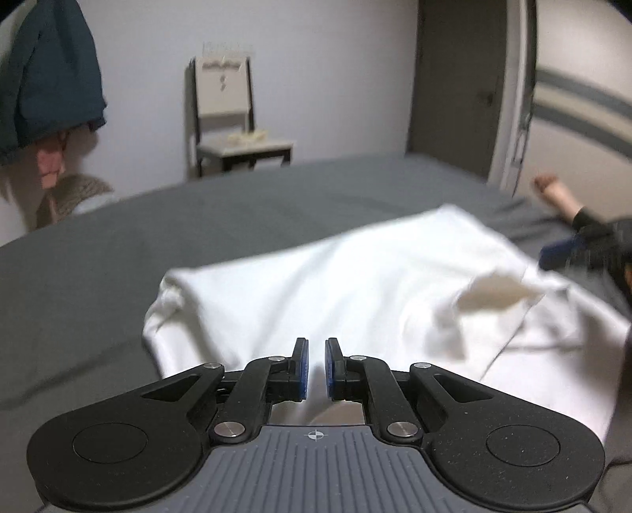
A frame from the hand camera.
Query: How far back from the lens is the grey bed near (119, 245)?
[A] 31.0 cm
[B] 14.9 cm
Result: A
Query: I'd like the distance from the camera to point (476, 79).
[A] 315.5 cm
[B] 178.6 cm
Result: B
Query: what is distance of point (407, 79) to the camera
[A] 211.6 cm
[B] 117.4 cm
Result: A
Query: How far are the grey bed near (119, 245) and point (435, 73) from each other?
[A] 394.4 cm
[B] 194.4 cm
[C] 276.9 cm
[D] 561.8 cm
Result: C
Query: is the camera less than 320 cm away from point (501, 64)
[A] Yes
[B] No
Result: A
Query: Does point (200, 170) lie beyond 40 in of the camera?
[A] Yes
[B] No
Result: A
